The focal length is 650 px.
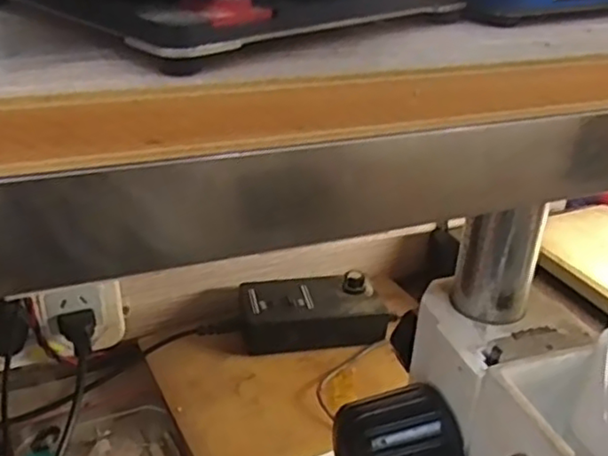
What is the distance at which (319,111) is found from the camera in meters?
0.161

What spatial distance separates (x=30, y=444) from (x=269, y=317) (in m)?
0.183

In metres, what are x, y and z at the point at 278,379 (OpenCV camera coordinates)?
(-0.019, 0.109, 0.469)

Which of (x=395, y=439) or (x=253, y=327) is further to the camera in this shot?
(x=253, y=327)

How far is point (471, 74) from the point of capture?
0.173m

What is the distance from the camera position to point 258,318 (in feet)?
1.613

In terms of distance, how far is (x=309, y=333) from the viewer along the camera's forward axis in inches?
19.48

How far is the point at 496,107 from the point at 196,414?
1.067 ft

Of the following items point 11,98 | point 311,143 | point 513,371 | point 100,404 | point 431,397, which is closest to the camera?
point 11,98

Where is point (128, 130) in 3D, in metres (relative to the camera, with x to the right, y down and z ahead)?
(-0.039, -0.021, 0.145)

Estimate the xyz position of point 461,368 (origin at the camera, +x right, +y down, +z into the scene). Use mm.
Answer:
(63, 56, 258)

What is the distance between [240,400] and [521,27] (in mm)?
319

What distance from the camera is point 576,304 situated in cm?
46.1

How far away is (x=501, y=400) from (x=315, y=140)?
0.129 m

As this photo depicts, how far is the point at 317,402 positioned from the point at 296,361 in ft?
0.169

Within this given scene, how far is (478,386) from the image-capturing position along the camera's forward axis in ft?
0.810

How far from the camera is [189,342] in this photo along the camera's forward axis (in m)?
0.502

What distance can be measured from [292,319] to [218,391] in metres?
0.077

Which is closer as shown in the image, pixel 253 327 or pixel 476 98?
pixel 476 98

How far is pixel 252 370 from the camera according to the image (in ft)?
1.574

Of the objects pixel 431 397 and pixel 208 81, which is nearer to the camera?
pixel 208 81

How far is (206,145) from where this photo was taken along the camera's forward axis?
15.4 centimetres

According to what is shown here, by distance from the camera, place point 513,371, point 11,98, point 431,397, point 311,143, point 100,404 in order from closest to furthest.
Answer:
point 11,98, point 311,143, point 513,371, point 431,397, point 100,404
